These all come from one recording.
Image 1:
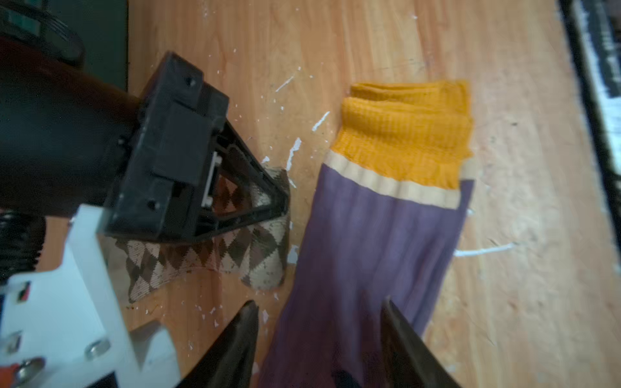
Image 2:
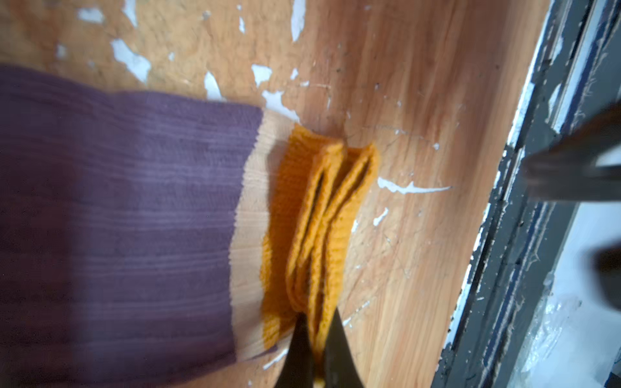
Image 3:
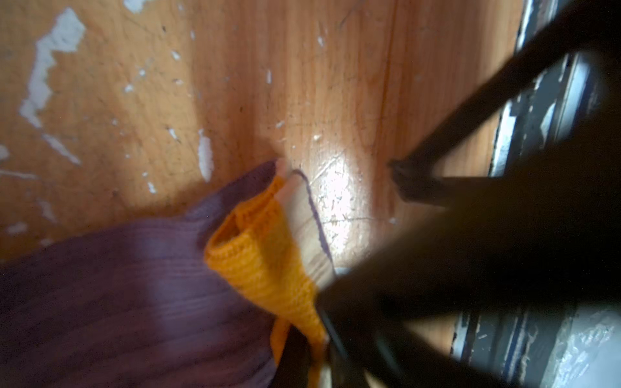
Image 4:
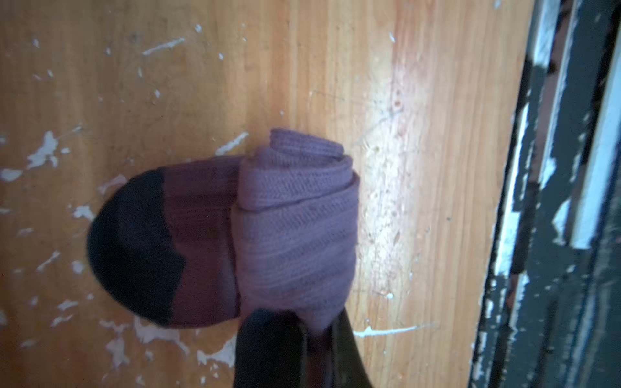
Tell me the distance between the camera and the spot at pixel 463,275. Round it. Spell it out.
five inches
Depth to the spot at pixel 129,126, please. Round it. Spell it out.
four inches
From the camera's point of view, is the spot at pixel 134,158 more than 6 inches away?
no
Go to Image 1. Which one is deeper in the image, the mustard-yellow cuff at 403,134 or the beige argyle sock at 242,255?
the beige argyle sock
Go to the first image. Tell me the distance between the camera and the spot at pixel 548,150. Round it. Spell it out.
five inches
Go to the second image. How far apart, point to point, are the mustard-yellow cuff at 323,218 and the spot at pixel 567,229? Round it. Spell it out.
ten inches
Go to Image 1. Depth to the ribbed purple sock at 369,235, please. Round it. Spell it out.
six inches
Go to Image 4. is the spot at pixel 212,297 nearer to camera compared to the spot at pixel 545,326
yes
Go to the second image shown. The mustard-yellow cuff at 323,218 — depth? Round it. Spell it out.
three inches
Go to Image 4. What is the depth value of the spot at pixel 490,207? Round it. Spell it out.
five inches
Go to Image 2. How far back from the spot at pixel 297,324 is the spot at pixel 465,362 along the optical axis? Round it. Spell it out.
four inches
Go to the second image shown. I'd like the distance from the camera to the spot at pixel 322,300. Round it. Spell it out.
three inches
